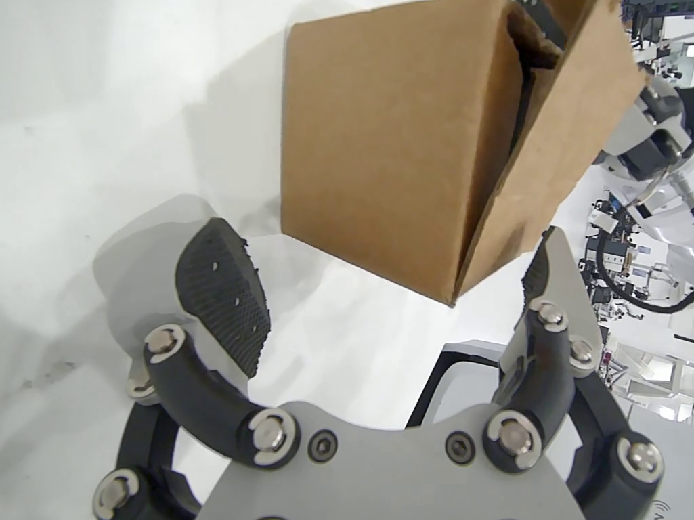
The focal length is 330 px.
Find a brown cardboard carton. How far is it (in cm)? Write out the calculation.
Pixel: (411, 172)
Edges: (429, 0), (491, 272)
Span in pixels = √((491 − 429)² + (272 − 0)²) = 279 px
Actual span ≈ 7.9 cm
Depth = focal length × actual span / span in pixels = 330 × 7.9 / 279 = 9.3 cm
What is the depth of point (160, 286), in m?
0.100
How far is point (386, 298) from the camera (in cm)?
20.3
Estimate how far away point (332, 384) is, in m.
0.177
